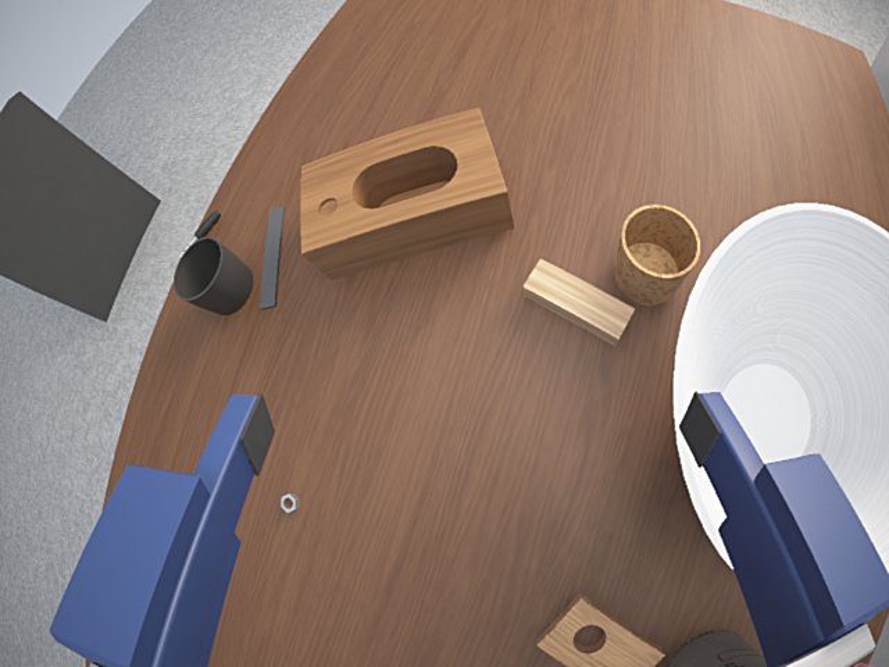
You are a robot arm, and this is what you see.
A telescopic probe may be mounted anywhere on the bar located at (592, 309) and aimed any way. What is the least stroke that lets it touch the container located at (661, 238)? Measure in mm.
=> 11
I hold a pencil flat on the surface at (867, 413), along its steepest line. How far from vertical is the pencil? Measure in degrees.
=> 29
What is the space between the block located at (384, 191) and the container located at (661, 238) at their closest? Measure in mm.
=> 80
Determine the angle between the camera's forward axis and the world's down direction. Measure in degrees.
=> 22
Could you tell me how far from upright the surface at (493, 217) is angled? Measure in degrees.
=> 0
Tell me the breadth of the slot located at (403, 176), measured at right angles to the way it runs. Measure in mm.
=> 44
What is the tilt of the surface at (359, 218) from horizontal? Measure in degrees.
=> 0
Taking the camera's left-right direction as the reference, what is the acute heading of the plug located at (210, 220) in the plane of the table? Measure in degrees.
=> 45
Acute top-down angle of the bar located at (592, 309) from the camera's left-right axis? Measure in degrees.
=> 34
